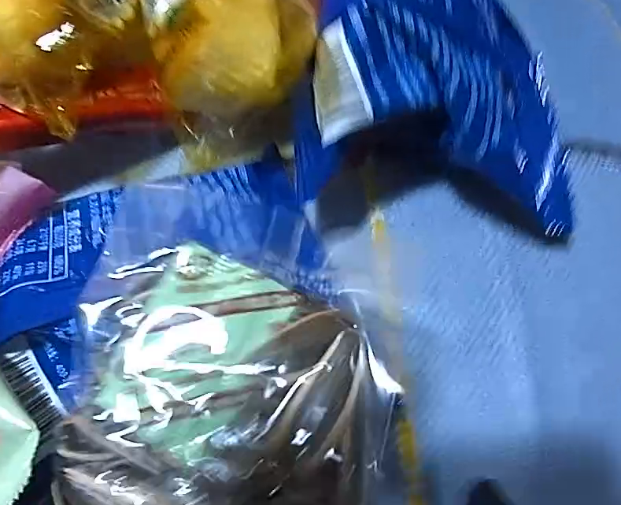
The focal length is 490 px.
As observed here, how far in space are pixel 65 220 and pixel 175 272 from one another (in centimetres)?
5.5

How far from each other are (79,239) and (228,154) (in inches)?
2.18

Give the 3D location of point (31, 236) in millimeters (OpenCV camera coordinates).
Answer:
(-75, -7, 116)

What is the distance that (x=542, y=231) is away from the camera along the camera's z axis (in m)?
0.149

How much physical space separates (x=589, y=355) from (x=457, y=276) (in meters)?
0.050

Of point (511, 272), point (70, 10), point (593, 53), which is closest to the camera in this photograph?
point (70, 10)

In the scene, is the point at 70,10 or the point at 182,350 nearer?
the point at 182,350

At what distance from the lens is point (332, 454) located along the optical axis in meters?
0.082

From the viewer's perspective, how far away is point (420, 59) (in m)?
0.117

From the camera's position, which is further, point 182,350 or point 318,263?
point 318,263

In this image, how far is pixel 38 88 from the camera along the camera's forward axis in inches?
4.80

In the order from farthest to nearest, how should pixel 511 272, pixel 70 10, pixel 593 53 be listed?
pixel 593 53
pixel 511 272
pixel 70 10

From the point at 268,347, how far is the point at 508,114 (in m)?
0.099

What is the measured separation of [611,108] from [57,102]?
0.209 metres

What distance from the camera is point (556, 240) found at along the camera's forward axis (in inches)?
5.80

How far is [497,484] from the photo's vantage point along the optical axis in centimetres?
11.6

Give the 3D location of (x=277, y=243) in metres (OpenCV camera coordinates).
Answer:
(-0.009, -0.002, 0.132)

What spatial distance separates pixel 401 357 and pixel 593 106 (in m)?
0.141

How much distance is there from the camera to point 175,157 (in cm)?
16.3

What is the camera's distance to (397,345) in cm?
13.3

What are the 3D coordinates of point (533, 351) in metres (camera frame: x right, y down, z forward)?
(0.067, 0.027, 0.132)

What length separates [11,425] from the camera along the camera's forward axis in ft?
0.242

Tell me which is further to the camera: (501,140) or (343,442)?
(501,140)
